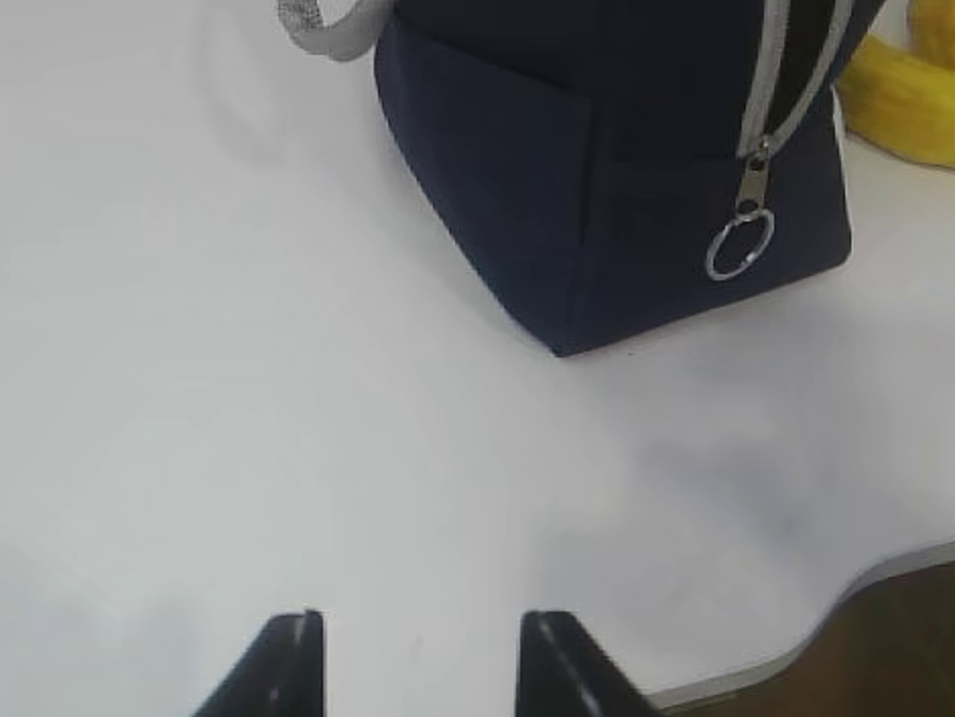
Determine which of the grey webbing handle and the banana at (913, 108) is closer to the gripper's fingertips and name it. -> the grey webbing handle
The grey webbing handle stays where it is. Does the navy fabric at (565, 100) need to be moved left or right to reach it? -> left
